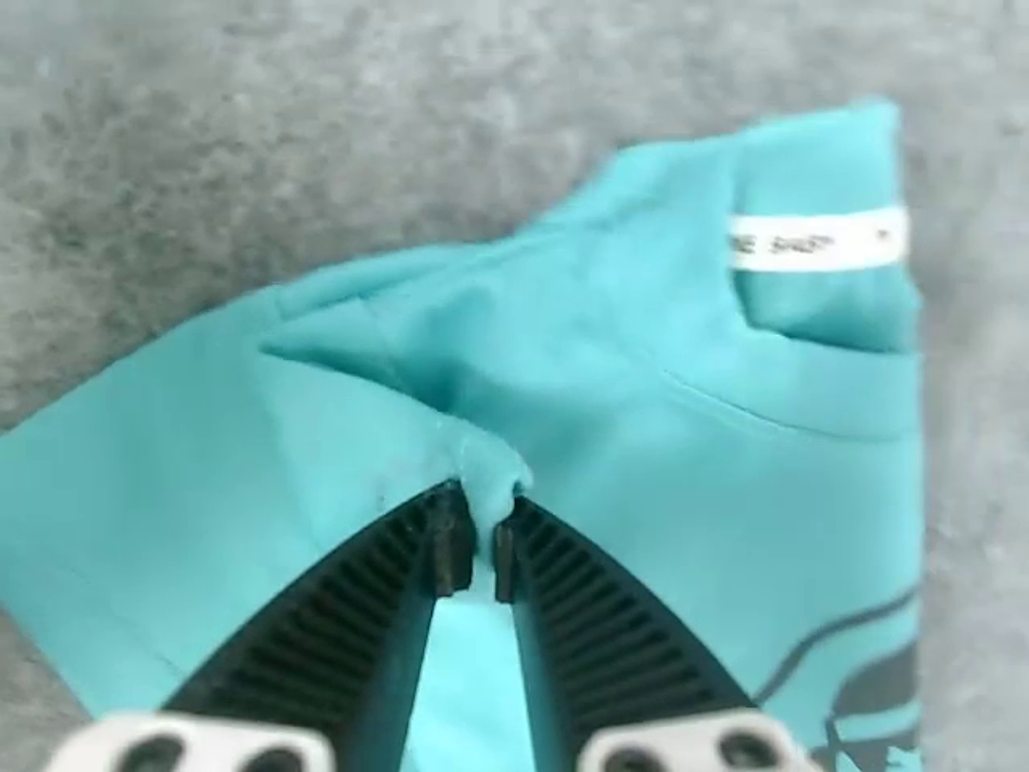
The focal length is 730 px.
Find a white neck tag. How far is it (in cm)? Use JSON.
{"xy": [812, 243], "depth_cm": 14.2}
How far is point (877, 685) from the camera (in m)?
0.169
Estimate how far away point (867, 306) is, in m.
0.146
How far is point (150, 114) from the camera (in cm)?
15.2
